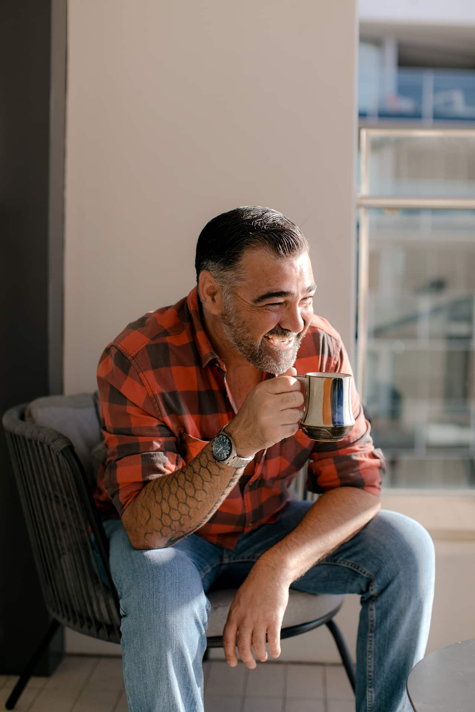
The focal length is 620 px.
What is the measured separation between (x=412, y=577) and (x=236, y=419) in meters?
0.48

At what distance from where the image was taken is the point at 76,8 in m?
1.88

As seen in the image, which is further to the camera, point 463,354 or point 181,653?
point 463,354

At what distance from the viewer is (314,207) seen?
1.88 meters

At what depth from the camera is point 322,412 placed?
109 cm

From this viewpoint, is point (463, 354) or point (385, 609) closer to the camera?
point (385, 609)

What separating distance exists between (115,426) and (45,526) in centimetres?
37

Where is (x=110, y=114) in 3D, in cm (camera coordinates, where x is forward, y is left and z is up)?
(190, 39, 74)

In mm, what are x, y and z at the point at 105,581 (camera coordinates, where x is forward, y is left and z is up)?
(1347, 288, -491)

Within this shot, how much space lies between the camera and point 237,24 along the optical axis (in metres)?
1.87

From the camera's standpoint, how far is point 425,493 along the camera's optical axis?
212 cm

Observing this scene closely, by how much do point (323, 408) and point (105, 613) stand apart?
2.30ft

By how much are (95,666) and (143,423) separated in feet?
3.54

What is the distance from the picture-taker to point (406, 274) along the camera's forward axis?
17.6m

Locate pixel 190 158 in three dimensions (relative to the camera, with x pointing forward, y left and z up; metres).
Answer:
(1.90, 0.14, 0.61)

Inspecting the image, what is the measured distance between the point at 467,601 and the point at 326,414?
1.12 meters

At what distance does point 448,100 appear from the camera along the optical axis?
15594 millimetres

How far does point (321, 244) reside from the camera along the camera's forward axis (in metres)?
1.88

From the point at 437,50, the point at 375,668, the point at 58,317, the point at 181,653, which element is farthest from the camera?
the point at 437,50

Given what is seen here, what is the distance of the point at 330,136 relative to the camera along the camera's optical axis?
1872mm

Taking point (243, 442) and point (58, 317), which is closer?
point (243, 442)

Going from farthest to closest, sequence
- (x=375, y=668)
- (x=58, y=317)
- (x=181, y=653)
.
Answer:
(x=58, y=317) → (x=375, y=668) → (x=181, y=653)

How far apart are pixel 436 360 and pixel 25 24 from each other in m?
15.9
